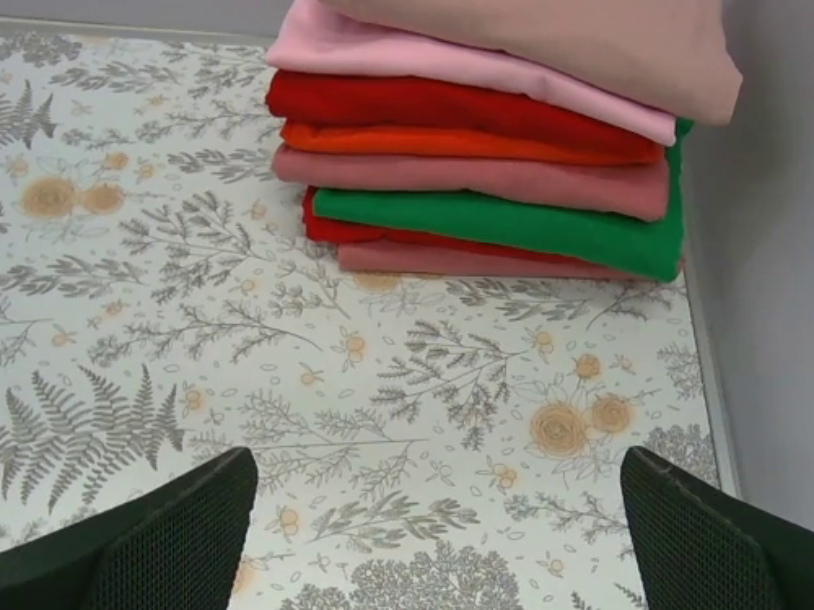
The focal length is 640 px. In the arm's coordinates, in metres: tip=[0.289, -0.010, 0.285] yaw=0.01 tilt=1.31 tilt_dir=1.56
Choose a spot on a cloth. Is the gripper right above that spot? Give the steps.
Cloth: pixel (324, 43)
Spot straight below the gripper: (411, 597)
Gap right in the image: about -0.063 m
Gap up in the image: about 0.301 m
Image right, in the arm's axes = (cos(yaw), sin(yaw)) = (cos(0.01), sin(0.01)) = (1.000, 0.010)
Image up, in the arm's axes = (-sin(yaw), cos(yaw)) = (-0.010, 1.000)
Move = gap right * image right + gap up * image up = -0.063 * (1.000, 0.010) + 0.301 * (-0.010, 1.000) = (-0.066, 0.300) m
Goal = tip + move = (0.289, -0.010) + (-0.066, 0.300) = (0.223, 0.290) m
Distance to move = sqrt((-0.066)^2 + 0.300^2) = 0.307 m
Lined up (within 0.02 m)? 0.307 >= 0.02, so no
